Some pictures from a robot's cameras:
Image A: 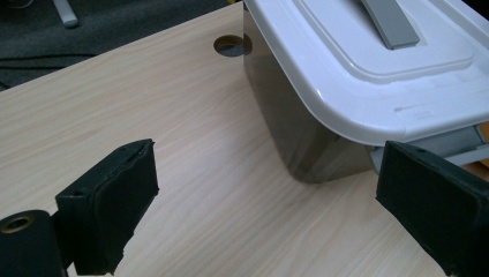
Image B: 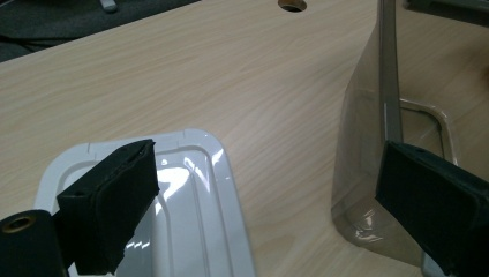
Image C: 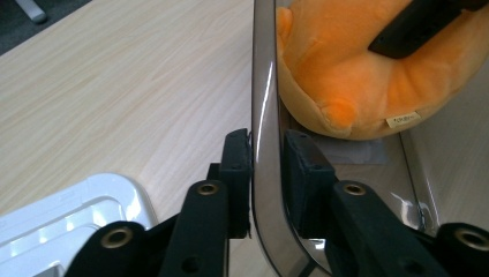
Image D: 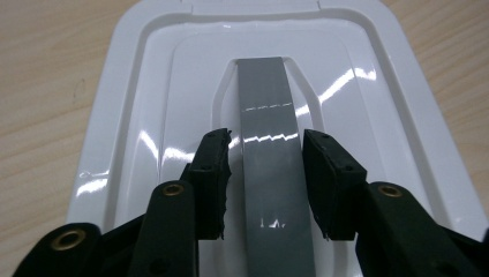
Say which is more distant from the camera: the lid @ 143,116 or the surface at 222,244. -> The lid @ 143,116.
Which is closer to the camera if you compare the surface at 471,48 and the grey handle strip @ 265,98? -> The grey handle strip @ 265,98.
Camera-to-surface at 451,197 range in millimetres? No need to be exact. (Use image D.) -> 118mm.
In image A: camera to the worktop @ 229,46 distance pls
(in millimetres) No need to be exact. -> 376mm.
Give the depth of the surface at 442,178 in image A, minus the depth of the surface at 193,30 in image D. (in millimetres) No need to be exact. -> -87mm.
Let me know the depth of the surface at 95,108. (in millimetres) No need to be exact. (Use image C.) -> 257mm.
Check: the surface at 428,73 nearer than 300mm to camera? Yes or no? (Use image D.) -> Yes.
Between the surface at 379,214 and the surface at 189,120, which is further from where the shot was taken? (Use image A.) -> The surface at 189,120.
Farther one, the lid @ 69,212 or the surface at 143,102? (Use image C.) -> The surface at 143,102.
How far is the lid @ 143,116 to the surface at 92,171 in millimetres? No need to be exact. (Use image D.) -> 36mm.
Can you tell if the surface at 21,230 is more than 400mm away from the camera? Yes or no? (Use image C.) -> No.
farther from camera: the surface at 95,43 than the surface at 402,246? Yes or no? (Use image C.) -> Yes.
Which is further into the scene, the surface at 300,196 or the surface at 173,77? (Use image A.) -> The surface at 173,77.
